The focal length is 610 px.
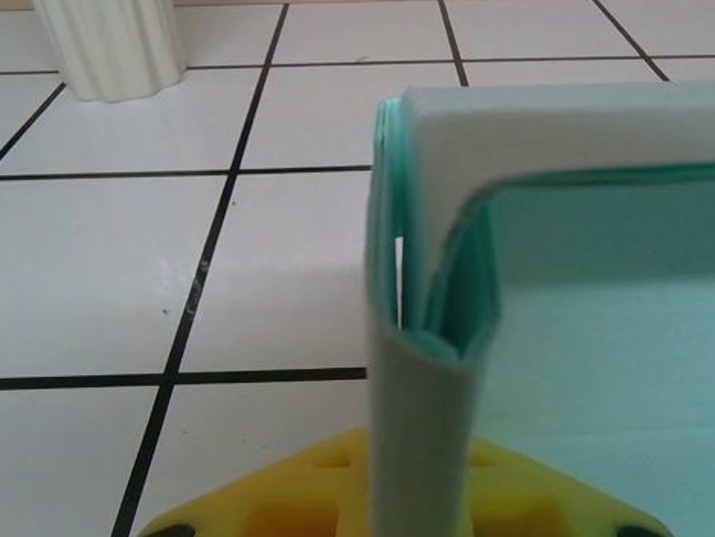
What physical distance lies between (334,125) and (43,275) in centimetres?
12.8

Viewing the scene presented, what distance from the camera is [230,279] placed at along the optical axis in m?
0.192

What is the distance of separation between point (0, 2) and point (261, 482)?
0.454 metres

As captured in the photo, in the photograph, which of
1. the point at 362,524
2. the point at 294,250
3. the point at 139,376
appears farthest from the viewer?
the point at 294,250

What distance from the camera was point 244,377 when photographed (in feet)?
0.536

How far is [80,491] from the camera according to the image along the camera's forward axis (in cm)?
14.2

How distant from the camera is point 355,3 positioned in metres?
0.378

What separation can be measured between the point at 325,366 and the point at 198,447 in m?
0.037

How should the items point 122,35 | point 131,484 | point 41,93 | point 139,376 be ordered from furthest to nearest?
1. point 41,93
2. point 122,35
3. point 139,376
4. point 131,484

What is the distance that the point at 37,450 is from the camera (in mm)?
150

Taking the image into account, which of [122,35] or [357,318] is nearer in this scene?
[357,318]

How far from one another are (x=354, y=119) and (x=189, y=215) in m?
0.089

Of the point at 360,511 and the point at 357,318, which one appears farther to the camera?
the point at 357,318

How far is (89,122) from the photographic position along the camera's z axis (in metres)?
0.274

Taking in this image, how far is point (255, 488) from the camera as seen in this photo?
74 mm

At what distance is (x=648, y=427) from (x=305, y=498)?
0.058 meters

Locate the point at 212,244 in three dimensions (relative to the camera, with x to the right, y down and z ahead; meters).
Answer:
(-0.048, -0.008, 0.206)

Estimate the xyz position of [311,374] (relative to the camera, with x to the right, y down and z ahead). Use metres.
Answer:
(-0.012, 0.028, 0.162)

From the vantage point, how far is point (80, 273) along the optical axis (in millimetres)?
198

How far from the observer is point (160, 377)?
0.165 meters

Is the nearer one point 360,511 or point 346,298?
point 360,511

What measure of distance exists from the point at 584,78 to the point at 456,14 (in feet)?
0.355

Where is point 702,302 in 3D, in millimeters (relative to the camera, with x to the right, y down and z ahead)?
(48, 5, 82)
